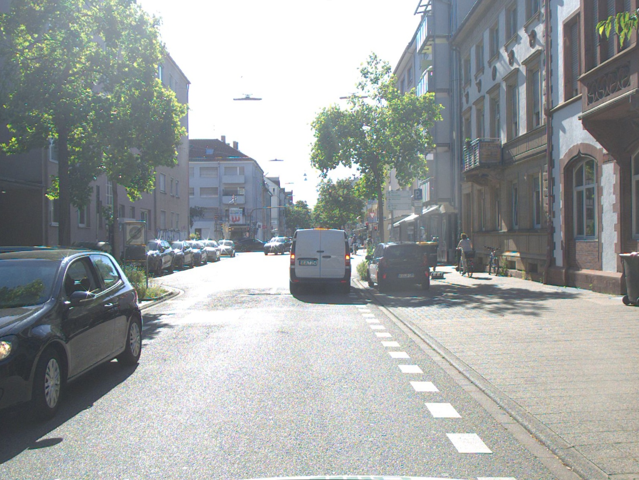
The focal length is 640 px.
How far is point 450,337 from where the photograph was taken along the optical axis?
1047cm

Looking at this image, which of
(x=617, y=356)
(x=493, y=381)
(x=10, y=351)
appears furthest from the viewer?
(x=617, y=356)

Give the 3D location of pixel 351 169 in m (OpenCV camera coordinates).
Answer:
(1.44, -3.01, 28.77)

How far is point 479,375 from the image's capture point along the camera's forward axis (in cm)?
750

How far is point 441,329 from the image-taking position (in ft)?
37.0

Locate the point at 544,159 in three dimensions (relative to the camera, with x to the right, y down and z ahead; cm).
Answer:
(733, -250, 2093)

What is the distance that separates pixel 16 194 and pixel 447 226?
72.0 feet

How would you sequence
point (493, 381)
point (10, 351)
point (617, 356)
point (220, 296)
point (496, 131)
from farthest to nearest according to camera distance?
1. point (496, 131)
2. point (220, 296)
3. point (617, 356)
4. point (493, 381)
5. point (10, 351)

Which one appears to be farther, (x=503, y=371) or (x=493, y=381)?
(x=503, y=371)

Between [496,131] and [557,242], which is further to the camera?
[496,131]

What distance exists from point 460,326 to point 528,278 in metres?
11.4

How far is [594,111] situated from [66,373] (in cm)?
1340

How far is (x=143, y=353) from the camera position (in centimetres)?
855

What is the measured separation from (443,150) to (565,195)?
55.3ft

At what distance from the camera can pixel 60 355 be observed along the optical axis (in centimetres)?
582

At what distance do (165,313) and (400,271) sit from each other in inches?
310

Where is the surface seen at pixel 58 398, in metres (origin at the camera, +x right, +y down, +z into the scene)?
(-2.32, 1.34, 5.77)

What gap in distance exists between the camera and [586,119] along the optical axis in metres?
15.7

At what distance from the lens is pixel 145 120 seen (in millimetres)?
17656

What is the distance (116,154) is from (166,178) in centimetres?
3087

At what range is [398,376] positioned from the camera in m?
7.48

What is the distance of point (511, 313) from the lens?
43.5ft

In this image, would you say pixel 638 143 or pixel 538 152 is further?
pixel 538 152
